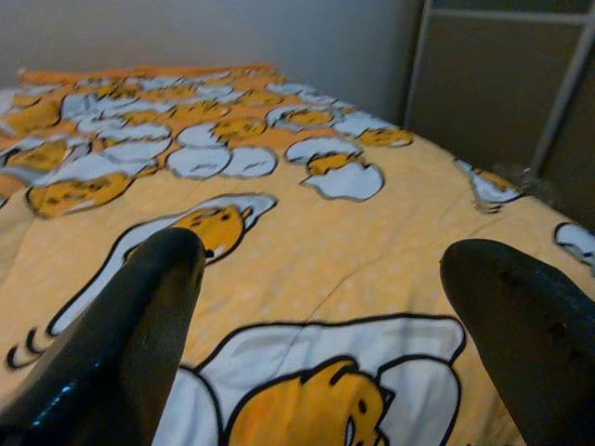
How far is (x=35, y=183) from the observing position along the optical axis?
0.568 m

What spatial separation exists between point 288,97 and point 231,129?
0.920 feet

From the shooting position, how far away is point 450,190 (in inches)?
21.61

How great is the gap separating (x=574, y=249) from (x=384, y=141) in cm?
35.1

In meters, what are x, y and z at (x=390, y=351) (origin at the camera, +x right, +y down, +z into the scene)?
(0.087, 0.119, 0.340)

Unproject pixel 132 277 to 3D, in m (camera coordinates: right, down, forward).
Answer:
(-0.031, 0.011, 0.073)

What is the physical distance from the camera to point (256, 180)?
565 mm

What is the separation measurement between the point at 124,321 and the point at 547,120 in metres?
1.355

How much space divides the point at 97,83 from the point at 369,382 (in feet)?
3.779

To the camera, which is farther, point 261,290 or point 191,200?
point 191,200

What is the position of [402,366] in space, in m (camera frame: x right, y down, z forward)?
(0.096, 0.131, 0.336)

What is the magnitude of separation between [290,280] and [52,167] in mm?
487

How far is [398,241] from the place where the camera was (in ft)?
1.456

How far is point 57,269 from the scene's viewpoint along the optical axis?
39.6cm

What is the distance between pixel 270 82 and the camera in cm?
113.3

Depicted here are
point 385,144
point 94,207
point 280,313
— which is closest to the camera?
point 280,313

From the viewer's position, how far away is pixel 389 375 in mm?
329

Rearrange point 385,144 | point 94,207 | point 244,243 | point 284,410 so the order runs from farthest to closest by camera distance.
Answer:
point 385,144 → point 94,207 → point 244,243 → point 284,410

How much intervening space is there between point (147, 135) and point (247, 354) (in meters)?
0.575

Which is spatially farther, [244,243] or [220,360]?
[244,243]

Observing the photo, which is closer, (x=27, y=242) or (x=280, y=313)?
(x=280, y=313)

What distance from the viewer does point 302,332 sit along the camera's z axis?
339mm

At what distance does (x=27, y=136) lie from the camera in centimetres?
75.3
